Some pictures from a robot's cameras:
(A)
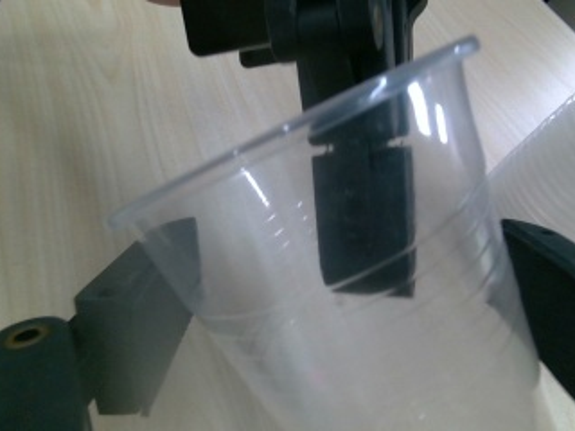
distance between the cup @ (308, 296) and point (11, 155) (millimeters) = 177
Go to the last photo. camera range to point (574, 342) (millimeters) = 72
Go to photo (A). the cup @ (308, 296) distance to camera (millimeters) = 96
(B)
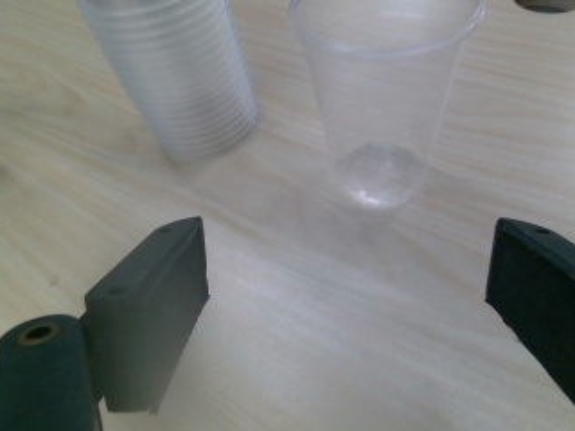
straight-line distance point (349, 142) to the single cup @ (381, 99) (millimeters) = 31
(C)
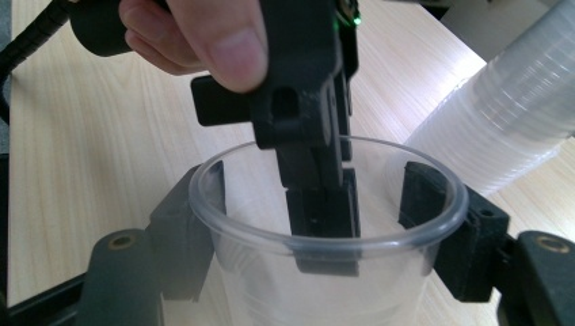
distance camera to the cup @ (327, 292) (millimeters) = 65
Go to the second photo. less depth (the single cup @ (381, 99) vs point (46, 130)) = single cup @ (381, 99)
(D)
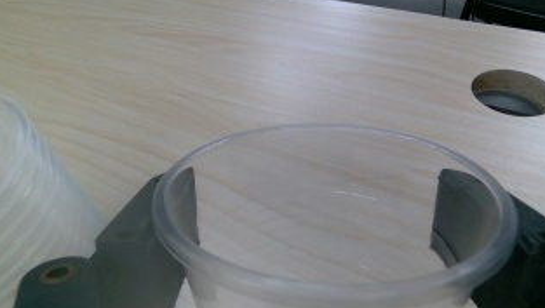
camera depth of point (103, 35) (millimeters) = 349
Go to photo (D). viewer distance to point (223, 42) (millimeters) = 318
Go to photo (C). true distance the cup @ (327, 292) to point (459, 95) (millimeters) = 177
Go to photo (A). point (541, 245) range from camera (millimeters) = 82
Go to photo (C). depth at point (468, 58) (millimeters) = 464
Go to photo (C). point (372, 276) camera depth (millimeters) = 64
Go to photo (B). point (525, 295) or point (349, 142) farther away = point (349, 142)
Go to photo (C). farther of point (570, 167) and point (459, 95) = point (570, 167)
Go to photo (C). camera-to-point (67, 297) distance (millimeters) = 60
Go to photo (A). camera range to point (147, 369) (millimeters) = 75
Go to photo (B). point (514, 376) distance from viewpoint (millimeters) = 142
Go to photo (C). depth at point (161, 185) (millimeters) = 194
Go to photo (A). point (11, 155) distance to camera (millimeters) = 195
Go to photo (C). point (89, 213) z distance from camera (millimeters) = 171
